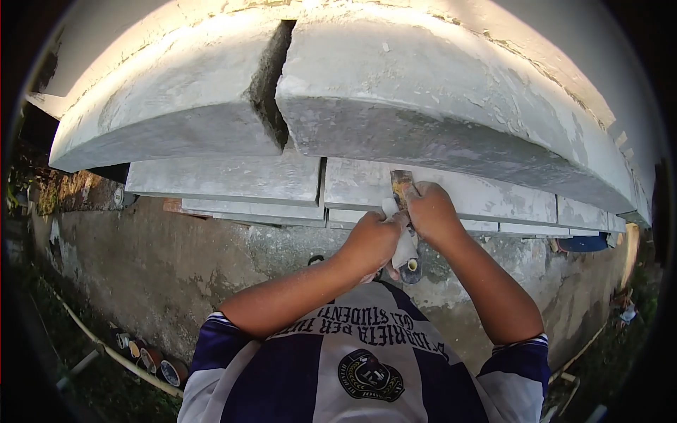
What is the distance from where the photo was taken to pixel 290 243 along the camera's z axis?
141.1 cm

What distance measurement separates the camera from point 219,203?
63.8 centimetres

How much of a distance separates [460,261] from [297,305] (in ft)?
0.715

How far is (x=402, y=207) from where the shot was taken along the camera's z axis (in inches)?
12.55

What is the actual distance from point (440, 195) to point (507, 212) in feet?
0.759

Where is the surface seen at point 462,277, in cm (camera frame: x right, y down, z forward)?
(17.0, 8.9, 25.3)

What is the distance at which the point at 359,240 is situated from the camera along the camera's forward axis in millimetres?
260

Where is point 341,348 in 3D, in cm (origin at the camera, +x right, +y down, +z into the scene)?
(0.3, 15.6, 21.4)

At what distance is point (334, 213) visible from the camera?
635mm

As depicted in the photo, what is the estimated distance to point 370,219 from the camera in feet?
0.898

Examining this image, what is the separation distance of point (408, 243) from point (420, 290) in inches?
52.29

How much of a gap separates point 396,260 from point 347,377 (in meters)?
0.150

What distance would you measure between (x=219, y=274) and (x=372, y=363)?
1592mm

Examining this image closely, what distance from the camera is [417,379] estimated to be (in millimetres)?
168

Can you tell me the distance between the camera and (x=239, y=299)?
0.283m

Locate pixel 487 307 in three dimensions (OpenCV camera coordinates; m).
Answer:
(0.203, 0.129, 0.224)

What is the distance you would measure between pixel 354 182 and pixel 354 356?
0.861 feet

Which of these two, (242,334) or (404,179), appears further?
(404,179)

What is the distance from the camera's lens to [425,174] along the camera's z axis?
1.185 ft
